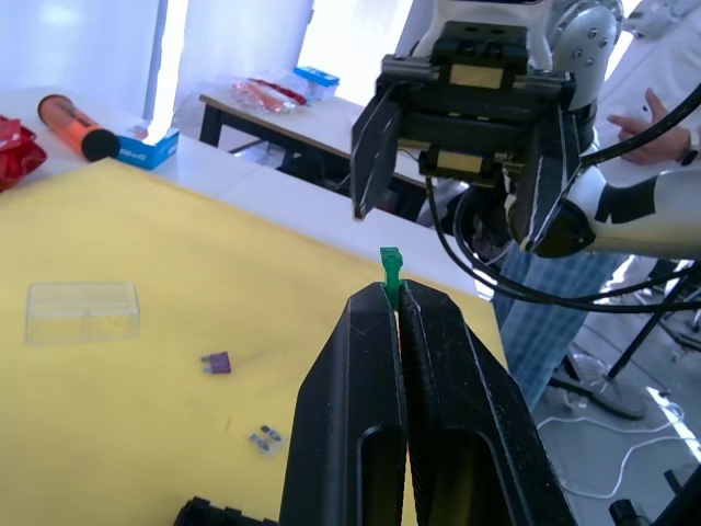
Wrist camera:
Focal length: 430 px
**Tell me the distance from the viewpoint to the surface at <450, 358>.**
0.07 m.

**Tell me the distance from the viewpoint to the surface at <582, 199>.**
0.32 m.

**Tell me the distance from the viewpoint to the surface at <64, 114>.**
0.56 m.

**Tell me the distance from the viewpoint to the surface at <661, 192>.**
0.31 m.

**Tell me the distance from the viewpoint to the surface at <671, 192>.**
0.30 m.

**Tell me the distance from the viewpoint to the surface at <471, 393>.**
0.06 m.

